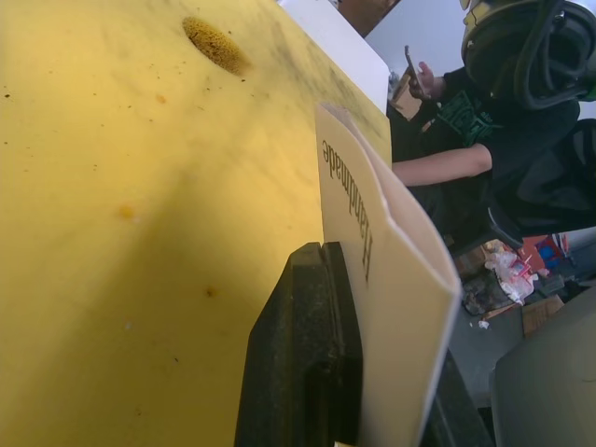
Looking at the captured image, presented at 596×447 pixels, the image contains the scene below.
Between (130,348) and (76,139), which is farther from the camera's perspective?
(76,139)

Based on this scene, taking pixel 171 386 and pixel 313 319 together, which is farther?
pixel 171 386

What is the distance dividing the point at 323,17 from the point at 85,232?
1.519 ft

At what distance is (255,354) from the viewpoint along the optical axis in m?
0.062

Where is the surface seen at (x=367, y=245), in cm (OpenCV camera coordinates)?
(1.2, 0.4, 6.1)

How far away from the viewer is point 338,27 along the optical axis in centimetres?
49.3

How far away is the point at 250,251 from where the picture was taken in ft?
0.471

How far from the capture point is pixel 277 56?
0.258 metres

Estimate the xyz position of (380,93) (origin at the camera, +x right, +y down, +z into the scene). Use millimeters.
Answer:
(103, -161, 459)

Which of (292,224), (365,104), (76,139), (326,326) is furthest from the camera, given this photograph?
(365,104)

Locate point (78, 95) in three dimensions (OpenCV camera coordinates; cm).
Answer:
(-7.5, -4.4, 12.6)

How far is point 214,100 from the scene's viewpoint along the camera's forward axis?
179 millimetres

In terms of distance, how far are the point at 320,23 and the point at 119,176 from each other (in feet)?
1.317

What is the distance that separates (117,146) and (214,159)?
40mm

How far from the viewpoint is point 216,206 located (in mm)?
144

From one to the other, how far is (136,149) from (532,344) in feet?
0.765

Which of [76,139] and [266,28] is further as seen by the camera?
[266,28]

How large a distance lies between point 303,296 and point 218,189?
9.3 cm

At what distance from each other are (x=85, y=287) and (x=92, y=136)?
53 mm

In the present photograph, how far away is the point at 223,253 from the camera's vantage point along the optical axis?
0.134 metres

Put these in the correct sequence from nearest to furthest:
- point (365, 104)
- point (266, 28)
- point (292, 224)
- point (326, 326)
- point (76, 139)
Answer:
point (326, 326)
point (76, 139)
point (292, 224)
point (266, 28)
point (365, 104)

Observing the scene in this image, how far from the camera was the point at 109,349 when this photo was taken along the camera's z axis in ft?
0.304

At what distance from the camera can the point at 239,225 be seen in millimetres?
147
